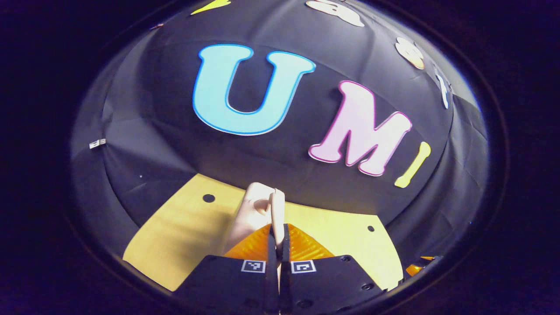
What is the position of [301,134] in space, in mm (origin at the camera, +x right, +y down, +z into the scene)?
(66, -86, 406)

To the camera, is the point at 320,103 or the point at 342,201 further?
the point at 342,201

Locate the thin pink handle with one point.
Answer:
(277, 210)

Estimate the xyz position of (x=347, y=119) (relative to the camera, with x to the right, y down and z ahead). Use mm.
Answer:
(207, -138, 369)

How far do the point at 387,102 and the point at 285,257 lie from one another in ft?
1.758

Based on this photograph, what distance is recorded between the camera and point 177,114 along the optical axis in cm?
37.4

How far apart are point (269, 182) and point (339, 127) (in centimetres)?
35.5

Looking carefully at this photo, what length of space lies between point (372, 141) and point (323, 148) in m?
0.188

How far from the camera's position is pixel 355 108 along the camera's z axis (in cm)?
35.0

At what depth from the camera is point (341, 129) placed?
388mm

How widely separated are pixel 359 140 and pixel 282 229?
41.3cm

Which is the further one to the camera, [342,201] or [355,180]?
[342,201]

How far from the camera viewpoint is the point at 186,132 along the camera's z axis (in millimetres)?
431

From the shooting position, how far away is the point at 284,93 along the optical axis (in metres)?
0.336

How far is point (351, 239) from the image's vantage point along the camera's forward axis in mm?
511

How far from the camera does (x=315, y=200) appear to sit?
605 millimetres

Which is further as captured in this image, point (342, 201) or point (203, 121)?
point (342, 201)

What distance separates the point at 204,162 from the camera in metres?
0.545
